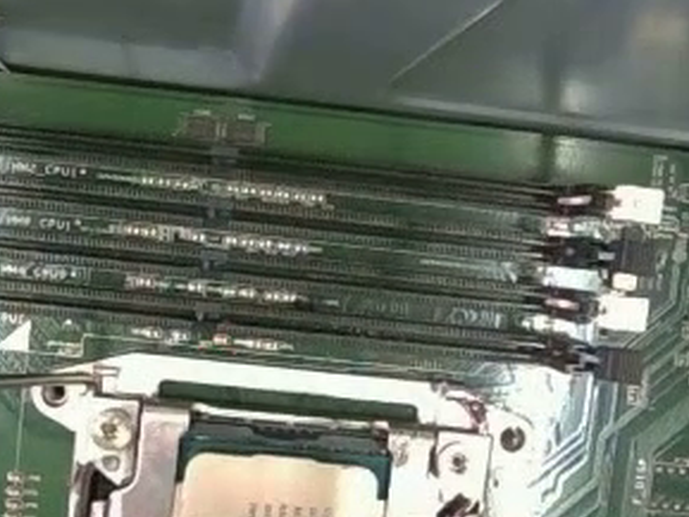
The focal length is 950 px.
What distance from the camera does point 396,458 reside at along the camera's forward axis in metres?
0.19

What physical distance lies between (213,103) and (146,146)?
0.02 metres

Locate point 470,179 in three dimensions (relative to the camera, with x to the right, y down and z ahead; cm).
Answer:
(2.5, -1.6, 19.7)

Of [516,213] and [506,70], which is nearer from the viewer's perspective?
[506,70]

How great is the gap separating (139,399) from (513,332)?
0.08m

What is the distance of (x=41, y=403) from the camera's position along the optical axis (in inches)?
7.31

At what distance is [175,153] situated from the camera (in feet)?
0.61

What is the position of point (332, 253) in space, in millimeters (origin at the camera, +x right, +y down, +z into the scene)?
(-3, -1, 193)

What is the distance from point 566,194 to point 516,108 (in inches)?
0.93

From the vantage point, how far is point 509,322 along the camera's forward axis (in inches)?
7.82

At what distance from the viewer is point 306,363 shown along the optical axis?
7.61 inches

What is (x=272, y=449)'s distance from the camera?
18.7 centimetres

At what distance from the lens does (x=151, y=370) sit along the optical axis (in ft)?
0.62

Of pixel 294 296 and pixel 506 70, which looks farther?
pixel 294 296

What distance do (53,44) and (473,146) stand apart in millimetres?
86

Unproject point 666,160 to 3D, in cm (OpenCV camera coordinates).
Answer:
(6.6, -2.0, 20.6)

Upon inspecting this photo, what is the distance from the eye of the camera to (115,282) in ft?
0.61

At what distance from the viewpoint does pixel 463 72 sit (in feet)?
0.51

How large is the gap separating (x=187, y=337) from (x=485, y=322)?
0.06m

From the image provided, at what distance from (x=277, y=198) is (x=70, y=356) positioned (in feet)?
0.17
